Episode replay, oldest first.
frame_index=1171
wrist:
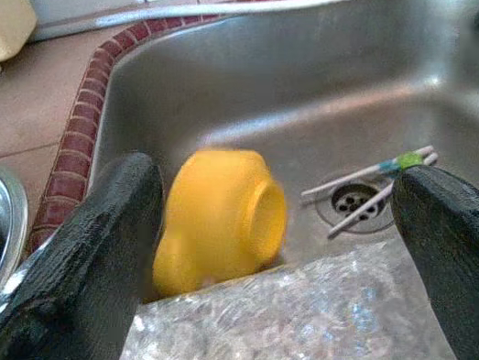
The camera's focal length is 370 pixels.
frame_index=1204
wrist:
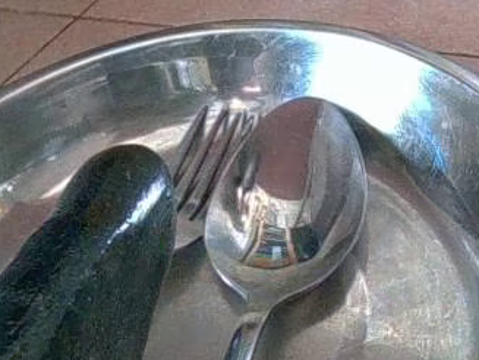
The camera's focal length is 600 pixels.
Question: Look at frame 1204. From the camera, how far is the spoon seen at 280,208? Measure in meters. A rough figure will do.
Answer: It's 0.14 metres away.

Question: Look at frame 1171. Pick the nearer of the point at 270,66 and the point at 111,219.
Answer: The point at 111,219, by the look of it.

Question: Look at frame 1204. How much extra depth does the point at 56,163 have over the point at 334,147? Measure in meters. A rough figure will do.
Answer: Roughly 0.03 metres.

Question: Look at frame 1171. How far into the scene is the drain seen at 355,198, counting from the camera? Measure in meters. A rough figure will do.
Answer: Its depth is about 0.36 metres.

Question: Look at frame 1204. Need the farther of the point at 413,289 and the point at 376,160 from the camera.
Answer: The point at 376,160 is the farther one.

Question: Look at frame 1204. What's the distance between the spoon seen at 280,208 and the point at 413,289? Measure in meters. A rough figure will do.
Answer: About 0.04 metres.

